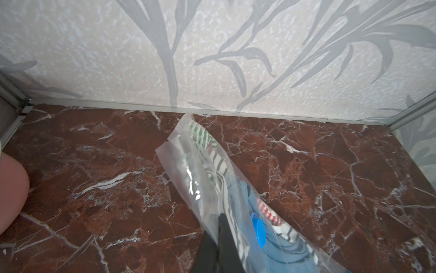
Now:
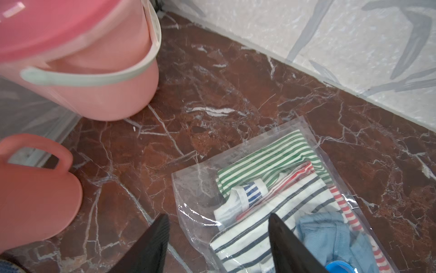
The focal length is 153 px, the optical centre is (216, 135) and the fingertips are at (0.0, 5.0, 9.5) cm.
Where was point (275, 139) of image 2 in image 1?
[174, 180]
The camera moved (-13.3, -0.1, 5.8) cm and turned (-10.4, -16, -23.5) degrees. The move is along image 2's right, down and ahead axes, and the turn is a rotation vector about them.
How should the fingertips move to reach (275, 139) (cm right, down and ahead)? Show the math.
Same point in image 1: (174, 180)
Lens distortion: small
Corrected for the turn = (174, 180) rotated by (10.4, 16, 23.5) degrees = (209, 140)
Shift in x = 209 - 275 = -66 px
Pixels from centre = 209 - 216 = -7 px
Depth = (focal length · move right - pixels from centre · move ahead) / shift = (153 · (-13.3) - (-7) · 5.8) / (-66) = (-2034.9 - (-40.6)) / (-66) = -1994.3 / (-66) = 30.2 cm
Right of the camera = (x - centre x) · depth / focal length = (275 - 216) · 30.2 / 153 = 11.6 cm
Down from the camera = (y - centre y) · depth / focal length = (139 - 135) · 30.2 / 153 = 0.8 cm
From the fingertips = (right, down, depth) - fingertips = (11.6, 0.8, 30.2) - (0.0, 5.0, 9.5) = (11.6, -4.2, 20.7) cm
Is that point where the fingertips would close? no
